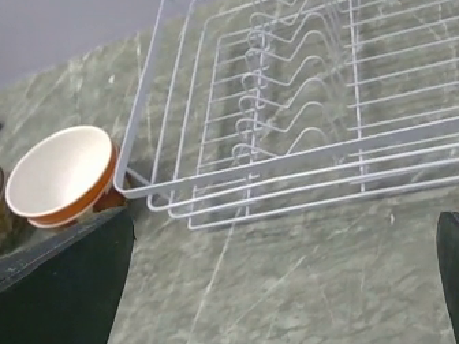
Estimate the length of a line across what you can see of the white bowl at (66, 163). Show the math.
True size ≈ 12.0 cm
Edge pixels: (17, 213), (101, 129)
Size in pixels = √((101 − 17)² + (213 − 129)²) = 119 px
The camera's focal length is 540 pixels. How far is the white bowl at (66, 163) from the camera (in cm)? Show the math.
Distance from the camera = focal length × true size / size in pixels = 540 × 12.0 / 119 = 54.5 cm
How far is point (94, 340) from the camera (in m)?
0.13
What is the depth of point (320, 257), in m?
0.47
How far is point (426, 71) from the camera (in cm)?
54.4
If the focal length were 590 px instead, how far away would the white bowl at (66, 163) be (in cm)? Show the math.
Distance from the camera = focal length × true size / size in pixels = 590 × 12.0 / 119 = 59.5 cm
